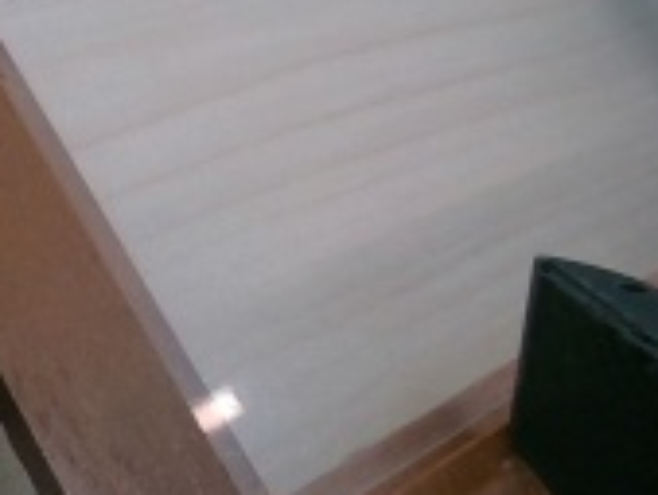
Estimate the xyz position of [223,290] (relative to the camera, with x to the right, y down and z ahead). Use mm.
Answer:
(-19, 8, 153)

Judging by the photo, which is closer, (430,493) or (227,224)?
(430,493)

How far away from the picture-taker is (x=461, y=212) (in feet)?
0.65

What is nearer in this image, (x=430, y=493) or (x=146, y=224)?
(x=430, y=493)

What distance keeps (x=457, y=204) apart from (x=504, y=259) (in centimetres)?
1.5

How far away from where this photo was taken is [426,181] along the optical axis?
0.20 m

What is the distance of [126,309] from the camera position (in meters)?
0.09

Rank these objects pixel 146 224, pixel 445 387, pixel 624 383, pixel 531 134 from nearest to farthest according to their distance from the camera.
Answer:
pixel 624 383 < pixel 146 224 < pixel 445 387 < pixel 531 134

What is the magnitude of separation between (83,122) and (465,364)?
8.8 cm

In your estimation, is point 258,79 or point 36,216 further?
point 258,79

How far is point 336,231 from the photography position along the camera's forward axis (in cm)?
17.4

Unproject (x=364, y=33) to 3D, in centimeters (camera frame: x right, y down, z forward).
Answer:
(0.7, -5.1, 20.6)

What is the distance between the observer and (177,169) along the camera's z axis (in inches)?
6.24

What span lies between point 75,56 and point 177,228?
0.04 meters

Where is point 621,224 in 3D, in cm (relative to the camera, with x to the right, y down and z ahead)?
(6.8, -0.6, 22.2)

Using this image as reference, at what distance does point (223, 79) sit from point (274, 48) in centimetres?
1.8

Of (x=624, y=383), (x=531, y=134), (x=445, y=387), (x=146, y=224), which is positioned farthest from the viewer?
(x=531, y=134)

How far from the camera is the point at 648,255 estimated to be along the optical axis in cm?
22.2

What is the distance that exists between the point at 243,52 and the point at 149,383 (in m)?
0.11

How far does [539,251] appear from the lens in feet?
0.67

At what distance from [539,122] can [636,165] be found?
3.0 centimetres

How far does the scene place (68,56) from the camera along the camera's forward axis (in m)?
0.15

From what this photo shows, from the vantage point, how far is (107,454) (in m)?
0.08
